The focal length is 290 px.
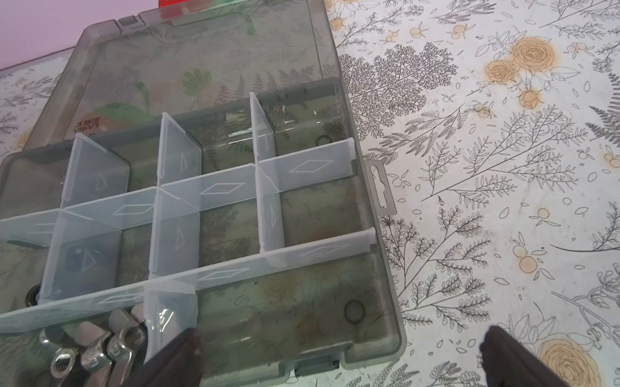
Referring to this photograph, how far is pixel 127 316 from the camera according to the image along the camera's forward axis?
238 mm

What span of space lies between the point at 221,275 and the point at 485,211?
8.16 inches

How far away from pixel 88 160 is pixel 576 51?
1.512ft

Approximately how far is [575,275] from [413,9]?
0.30 metres

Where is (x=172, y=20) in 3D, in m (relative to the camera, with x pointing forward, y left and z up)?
(0.387, 0.176, 0.211)

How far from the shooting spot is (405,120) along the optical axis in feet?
0.87

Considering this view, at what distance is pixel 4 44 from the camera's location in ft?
1.36

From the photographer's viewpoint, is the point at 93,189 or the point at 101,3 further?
the point at 101,3

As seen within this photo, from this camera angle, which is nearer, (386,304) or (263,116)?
(386,304)

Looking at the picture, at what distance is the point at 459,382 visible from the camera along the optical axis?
0.19 metres

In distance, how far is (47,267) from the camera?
0.21 meters

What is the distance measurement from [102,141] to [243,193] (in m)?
0.13

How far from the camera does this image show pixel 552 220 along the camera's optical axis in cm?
20.6

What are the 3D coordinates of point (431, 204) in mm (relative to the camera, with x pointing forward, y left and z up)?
(232, -103, -8)

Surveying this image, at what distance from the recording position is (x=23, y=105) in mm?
381

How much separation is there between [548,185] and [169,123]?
316mm

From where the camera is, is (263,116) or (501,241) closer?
(501,241)

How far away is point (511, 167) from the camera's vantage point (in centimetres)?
22.7

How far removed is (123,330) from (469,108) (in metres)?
0.33

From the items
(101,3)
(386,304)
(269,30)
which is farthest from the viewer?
(101,3)

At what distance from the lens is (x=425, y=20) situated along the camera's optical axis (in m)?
0.31

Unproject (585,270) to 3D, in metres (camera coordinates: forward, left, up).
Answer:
(0.189, -0.201, -0.053)

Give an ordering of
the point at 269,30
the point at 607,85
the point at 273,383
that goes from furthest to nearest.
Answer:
the point at 269,30
the point at 607,85
the point at 273,383
